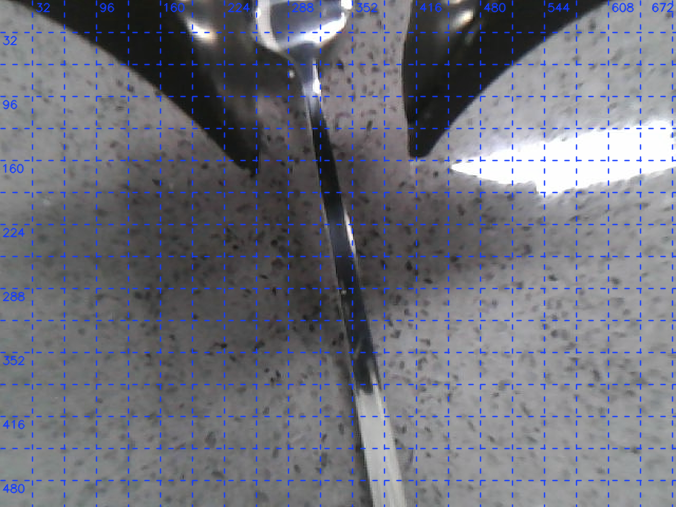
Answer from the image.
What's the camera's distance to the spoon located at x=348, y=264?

147 millimeters

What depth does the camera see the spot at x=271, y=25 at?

158 millimeters

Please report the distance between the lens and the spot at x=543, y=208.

146 millimeters

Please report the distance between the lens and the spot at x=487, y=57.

76 millimeters

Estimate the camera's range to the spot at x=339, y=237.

148 millimeters

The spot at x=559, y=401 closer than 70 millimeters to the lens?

No

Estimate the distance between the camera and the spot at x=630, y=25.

151 millimeters

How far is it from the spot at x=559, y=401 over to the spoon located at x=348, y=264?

67 millimeters

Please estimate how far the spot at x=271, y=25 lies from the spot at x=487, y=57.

102 millimeters

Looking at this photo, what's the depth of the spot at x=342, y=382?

143 millimeters

